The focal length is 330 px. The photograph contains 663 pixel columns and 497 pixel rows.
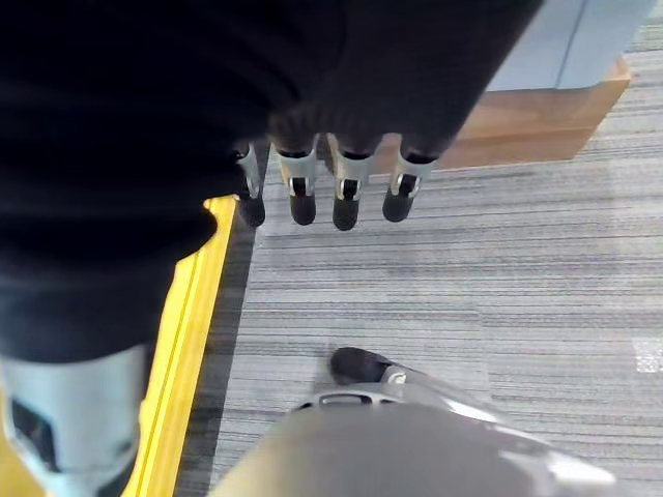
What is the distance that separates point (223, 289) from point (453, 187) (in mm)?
501

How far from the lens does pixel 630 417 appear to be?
0.465 m

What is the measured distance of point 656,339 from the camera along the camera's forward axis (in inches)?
19.35

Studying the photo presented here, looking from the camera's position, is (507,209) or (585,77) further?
(507,209)

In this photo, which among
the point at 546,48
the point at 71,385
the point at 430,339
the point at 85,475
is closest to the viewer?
the point at 71,385

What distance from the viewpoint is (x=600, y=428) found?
0.471 m

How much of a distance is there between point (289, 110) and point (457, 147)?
0.641m

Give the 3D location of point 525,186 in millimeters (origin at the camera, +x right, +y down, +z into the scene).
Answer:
(393, -145, 613)

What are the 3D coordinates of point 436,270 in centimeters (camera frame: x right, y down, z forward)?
(22.1, 1.2, 59.7)

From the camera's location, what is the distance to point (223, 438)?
0.580m

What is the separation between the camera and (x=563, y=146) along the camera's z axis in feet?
1.927

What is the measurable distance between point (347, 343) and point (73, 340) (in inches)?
21.71

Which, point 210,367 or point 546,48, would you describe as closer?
point 546,48

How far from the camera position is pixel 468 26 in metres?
0.052

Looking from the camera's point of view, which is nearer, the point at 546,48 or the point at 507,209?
the point at 546,48

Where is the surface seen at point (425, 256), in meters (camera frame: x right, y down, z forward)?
(0.205, -0.015, 0.610)

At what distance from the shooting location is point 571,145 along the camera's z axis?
0.585m

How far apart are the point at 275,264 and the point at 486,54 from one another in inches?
24.86

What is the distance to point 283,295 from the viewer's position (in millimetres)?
654

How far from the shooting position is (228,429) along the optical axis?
0.584 meters

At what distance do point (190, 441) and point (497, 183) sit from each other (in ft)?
2.440

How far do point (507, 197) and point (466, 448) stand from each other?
0.544 m

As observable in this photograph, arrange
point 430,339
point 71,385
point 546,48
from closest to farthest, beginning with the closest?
point 71,385
point 546,48
point 430,339
